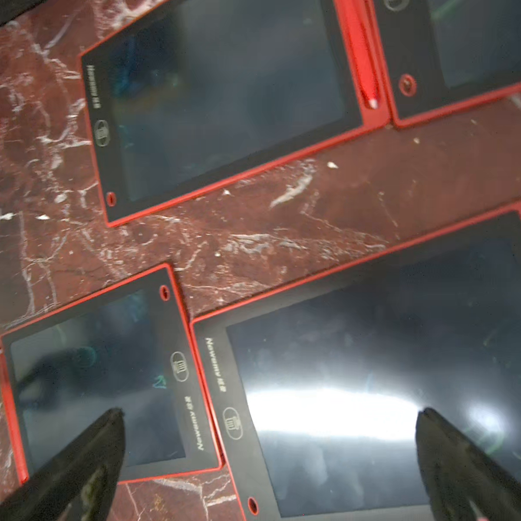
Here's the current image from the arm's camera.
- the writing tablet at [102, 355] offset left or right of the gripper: 139 mm left
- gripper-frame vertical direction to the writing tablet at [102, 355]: down
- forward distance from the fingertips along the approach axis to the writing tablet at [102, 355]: 120 mm
